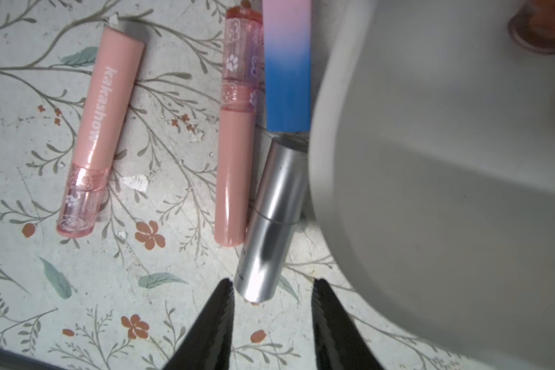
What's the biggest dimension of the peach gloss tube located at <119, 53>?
~108 millimeters
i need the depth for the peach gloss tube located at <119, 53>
~115 millimeters
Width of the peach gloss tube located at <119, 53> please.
~20 millimeters
